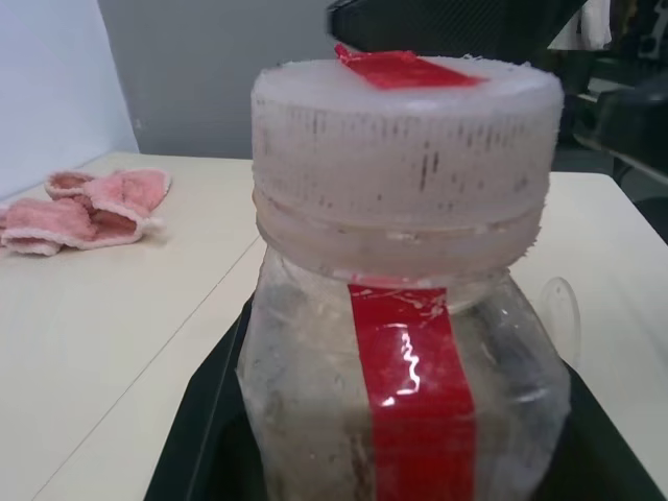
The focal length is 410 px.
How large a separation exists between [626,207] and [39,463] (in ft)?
1.944

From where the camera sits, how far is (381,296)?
59mm

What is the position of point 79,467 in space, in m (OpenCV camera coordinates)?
(-0.144, 0.124, 0.233)

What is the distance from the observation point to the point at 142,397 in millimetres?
275

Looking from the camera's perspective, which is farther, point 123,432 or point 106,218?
point 106,218

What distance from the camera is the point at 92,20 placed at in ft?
2.327

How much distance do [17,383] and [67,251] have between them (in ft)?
0.684

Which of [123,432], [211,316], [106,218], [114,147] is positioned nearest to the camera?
[123,432]

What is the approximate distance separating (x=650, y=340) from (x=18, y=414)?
17.24 inches

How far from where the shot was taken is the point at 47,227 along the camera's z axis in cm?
45.0

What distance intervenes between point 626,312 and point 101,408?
0.390 metres

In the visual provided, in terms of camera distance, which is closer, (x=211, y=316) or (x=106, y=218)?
(x=211, y=316)

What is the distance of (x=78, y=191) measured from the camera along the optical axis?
487mm

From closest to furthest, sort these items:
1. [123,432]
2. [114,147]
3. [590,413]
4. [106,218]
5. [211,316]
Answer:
[590,413] < [123,432] < [211,316] < [106,218] < [114,147]

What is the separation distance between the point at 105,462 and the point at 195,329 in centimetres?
11.6

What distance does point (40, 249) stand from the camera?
446 mm

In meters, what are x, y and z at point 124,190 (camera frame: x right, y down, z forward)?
(-0.249, -0.071, 0.493)

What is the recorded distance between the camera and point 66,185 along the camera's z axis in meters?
0.521

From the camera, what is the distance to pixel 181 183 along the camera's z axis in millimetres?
630

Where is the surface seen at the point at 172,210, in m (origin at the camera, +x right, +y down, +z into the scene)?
(-0.209, -0.052, 0.541)

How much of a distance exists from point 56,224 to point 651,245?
622 millimetres

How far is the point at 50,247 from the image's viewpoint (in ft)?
1.468

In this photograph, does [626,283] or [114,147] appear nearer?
[626,283]
